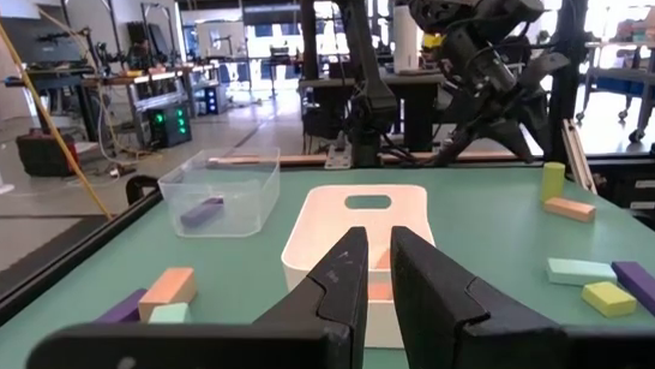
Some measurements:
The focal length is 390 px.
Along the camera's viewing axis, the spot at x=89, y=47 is 141.6 inches out.
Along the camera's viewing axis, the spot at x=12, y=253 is 92.2 inches out.
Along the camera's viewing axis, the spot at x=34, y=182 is 140.7 inches out.
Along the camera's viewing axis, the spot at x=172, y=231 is 22.5 inches out.
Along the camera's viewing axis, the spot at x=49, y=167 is 143.5 inches out.
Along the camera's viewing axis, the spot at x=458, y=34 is 20.2 inches out.
